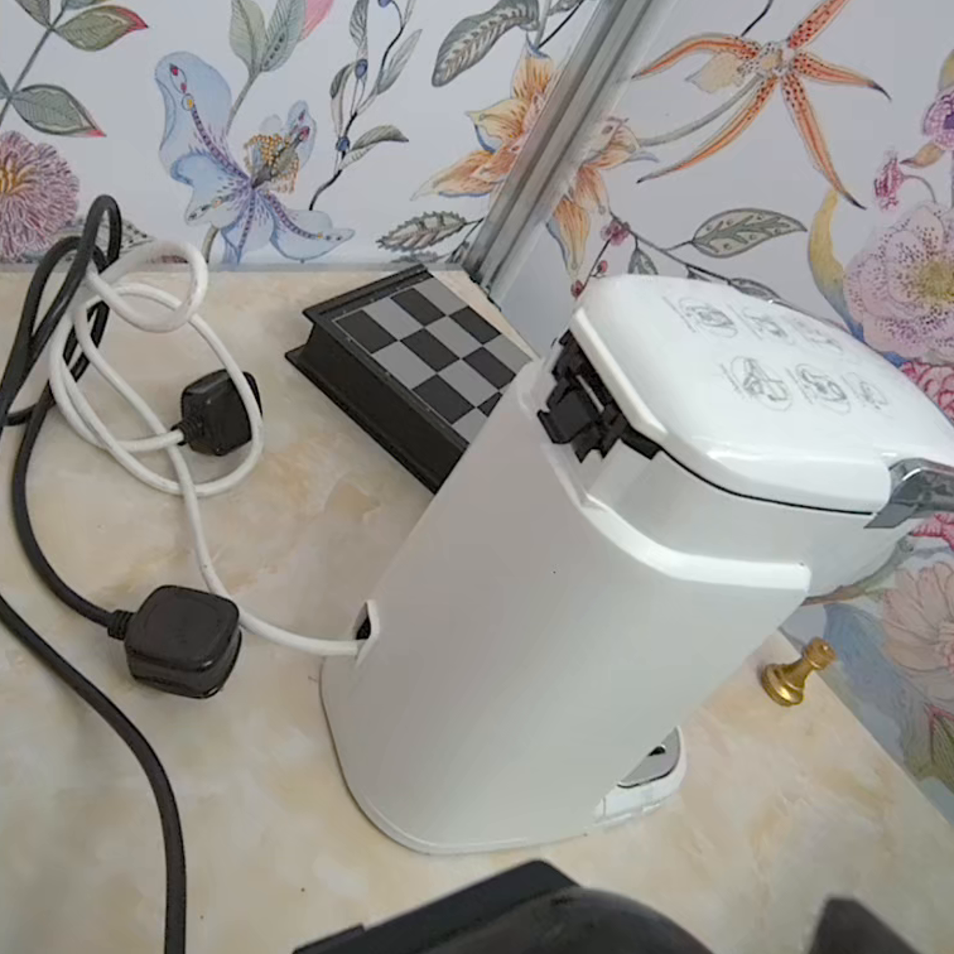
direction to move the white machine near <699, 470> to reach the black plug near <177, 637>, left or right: left
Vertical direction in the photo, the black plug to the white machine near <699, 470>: up.
